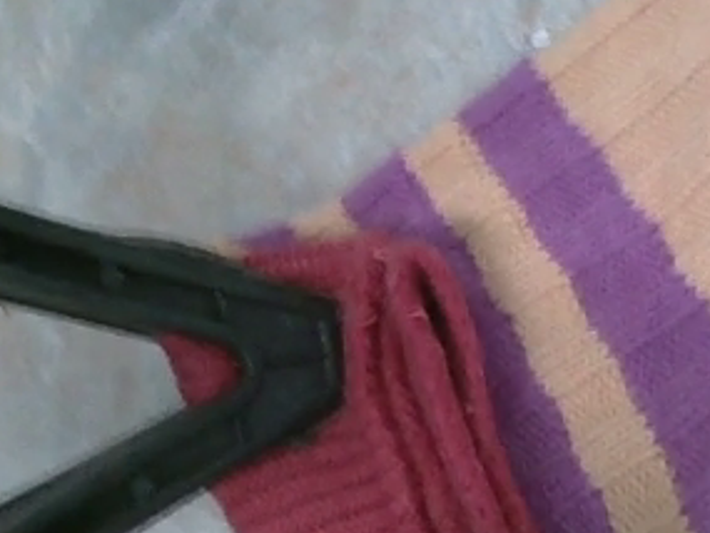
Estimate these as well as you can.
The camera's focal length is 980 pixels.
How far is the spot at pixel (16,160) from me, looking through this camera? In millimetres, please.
210
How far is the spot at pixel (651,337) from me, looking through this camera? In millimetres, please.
121
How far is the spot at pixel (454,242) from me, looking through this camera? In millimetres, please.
141
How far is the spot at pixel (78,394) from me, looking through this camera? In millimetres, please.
180
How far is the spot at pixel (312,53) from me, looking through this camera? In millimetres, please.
169
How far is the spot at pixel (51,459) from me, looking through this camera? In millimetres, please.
180
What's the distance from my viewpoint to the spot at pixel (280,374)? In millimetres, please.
127
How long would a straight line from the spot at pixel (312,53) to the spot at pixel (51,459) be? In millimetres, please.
87
